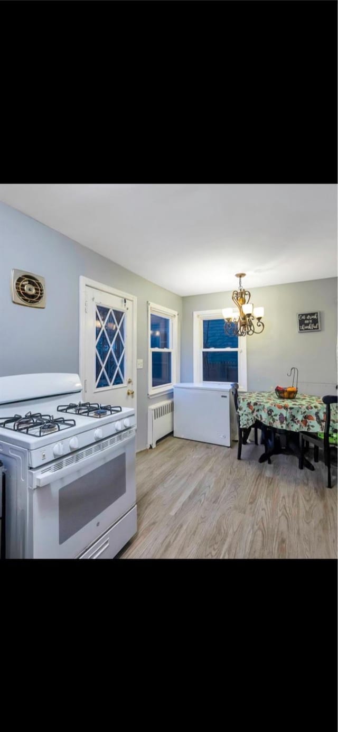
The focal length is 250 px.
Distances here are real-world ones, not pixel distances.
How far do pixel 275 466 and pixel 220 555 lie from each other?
1507 millimetres

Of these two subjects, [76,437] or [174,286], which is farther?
[174,286]

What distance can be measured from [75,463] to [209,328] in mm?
3255

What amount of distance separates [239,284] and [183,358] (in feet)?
4.83

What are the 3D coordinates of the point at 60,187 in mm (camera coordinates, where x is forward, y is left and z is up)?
(1411, 623, 1024)

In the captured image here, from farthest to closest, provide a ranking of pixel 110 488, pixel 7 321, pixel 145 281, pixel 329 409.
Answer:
pixel 145 281 → pixel 329 409 → pixel 7 321 → pixel 110 488

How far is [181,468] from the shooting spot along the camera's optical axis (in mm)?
2633

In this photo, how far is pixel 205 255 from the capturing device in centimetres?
238

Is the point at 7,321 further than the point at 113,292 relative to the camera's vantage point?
No

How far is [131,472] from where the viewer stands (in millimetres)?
1539

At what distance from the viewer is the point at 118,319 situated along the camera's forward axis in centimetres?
265

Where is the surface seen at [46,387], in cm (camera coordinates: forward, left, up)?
(173, 86, -15)

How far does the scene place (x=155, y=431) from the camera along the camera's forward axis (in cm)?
327

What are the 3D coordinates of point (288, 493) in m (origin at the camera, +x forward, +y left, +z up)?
(2.14, -1.04, -1.11)

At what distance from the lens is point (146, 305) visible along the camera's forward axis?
316 centimetres

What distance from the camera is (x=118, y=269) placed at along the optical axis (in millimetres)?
2629

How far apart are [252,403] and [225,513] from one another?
128 centimetres

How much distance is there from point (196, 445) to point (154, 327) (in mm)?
1706

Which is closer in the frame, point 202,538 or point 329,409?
point 202,538

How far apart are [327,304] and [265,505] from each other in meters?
2.58

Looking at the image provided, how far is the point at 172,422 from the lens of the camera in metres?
3.68

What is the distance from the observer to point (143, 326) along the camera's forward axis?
3111 millimetres

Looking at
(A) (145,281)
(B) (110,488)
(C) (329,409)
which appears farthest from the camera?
(A) (145,281)
